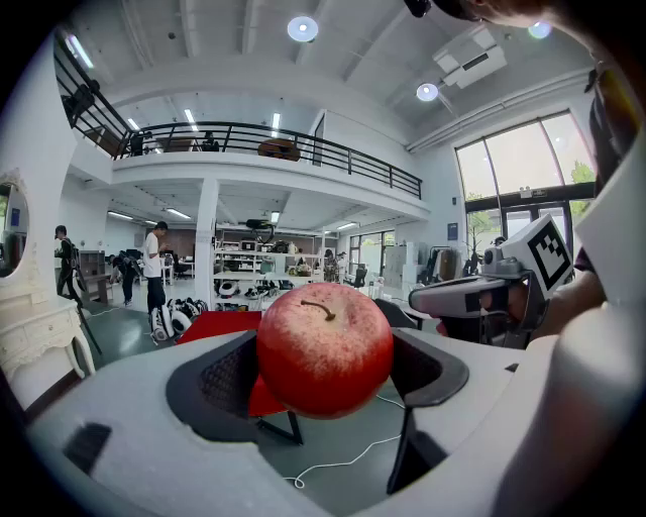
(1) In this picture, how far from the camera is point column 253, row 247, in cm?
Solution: 260 cm
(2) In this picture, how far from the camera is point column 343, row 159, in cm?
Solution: 320 cm
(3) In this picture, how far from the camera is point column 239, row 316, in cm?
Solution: 90 cm
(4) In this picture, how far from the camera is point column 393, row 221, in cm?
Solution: 522 cm
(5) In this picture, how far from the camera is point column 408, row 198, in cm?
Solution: 357 cm
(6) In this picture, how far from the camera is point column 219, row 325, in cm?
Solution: 75 cm
